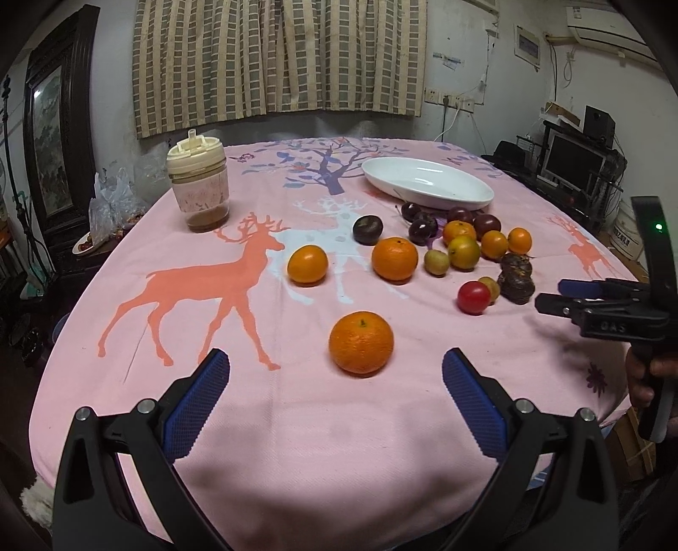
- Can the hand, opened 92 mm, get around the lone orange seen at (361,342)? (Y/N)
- Y
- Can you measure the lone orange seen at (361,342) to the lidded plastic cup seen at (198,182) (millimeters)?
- 272 mm
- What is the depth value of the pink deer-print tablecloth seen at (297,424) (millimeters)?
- 138 mm
